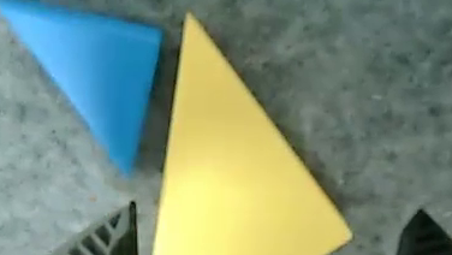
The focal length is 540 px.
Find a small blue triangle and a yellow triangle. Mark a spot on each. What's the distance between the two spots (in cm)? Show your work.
Small blue triangle: pixel (91, 64), depth ≈ 11.7 cm
Yellow triangle: pixel (230, 209), depth ≈ 13.0 cm
Difference in the image plane ≈ 4.5 cm
Depth difference = 13.0 − 11.7 = 1.3 cm
Distance = √(difference in the image plane² + depth difference²) = √(4.5² + 1.3²) = 4.7 cm
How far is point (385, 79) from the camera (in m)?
0.123
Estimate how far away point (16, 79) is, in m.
0.122
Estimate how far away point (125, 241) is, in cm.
11.1
